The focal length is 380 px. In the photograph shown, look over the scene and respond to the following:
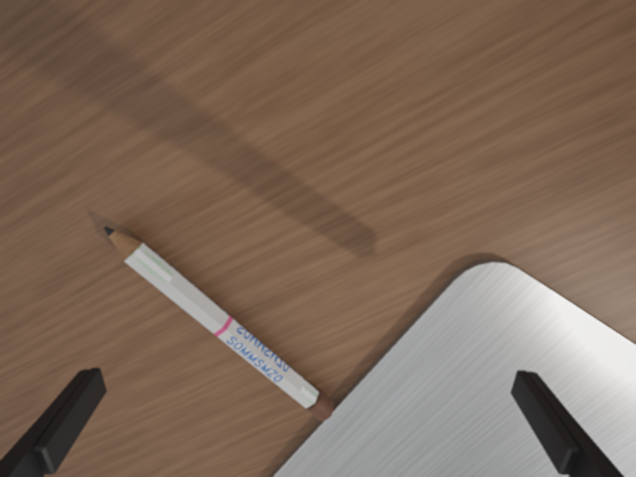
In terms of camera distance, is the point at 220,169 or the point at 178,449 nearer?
the point at 220,169

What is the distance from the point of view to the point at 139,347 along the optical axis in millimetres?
124

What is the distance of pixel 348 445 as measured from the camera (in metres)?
0.144

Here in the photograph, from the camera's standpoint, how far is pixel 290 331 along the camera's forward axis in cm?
12.3

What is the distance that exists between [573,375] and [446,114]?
0.102m

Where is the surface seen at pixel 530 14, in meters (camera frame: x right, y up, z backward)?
(0.047, 0.050, -0.086)

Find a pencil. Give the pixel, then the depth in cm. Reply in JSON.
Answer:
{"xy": [220, 323], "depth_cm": 11.2}

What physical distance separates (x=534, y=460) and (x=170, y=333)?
5.76 inches

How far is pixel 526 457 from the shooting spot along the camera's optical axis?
150 mm

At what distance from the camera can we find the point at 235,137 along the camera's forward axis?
3.77 inches

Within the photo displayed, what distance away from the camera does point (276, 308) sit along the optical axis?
119mm

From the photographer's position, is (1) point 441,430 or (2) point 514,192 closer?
(2) point 514,192

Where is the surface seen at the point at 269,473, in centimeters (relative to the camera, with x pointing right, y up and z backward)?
(-1.9, -9.4, -15.4)

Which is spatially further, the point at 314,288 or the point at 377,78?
the point at 314,288

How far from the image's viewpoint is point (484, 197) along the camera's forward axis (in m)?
0.104

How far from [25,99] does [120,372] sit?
86 millimetres

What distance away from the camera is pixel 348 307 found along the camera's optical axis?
11.9 cm

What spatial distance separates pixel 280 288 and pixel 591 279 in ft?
0.311
